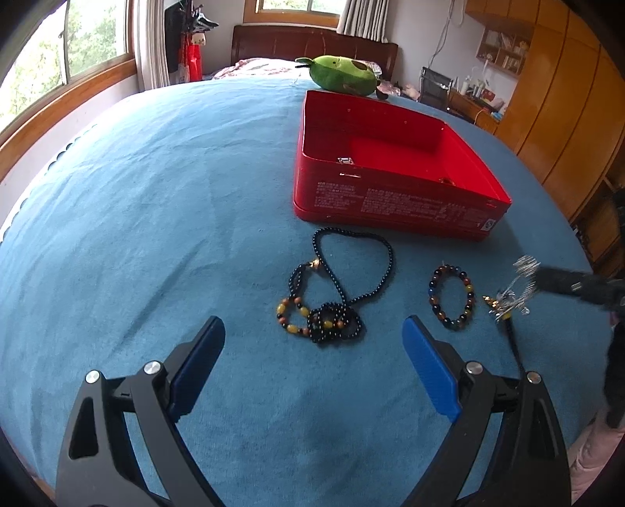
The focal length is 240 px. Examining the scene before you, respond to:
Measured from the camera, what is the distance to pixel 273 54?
1.886 metres

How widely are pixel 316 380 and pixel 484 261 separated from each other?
0.778 ft

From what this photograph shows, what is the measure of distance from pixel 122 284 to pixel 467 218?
1.147 feet

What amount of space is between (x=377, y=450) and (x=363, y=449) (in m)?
0.011

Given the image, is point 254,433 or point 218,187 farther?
point 218,187

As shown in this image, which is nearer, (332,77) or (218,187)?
(218,187)

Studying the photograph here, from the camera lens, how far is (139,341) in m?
0.139

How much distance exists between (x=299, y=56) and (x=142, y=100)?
7.463ft

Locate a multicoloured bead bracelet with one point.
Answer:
(453,298)

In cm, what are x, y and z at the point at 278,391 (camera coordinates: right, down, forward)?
(-2.3, 8.9, 14.0)

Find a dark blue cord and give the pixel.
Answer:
(509, 327)

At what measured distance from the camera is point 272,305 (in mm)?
176

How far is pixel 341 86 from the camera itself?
500 millimetres

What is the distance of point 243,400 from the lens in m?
0.132

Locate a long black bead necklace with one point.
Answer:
(351,269)

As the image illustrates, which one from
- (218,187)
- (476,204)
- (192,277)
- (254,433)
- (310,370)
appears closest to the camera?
(254,433)

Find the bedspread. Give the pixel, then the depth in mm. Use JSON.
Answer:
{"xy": [156, 214], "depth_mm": 209}

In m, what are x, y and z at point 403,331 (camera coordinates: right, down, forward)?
(0.045, 0.037, 0.111)

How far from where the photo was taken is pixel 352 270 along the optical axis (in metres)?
0.204

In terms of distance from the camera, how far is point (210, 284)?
17.6cm

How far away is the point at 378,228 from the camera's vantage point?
238 millimetres

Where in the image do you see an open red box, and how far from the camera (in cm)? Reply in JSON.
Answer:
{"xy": [390, 203], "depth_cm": 21.1}

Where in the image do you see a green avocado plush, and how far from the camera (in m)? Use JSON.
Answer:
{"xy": [340, 72], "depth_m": 0.472}
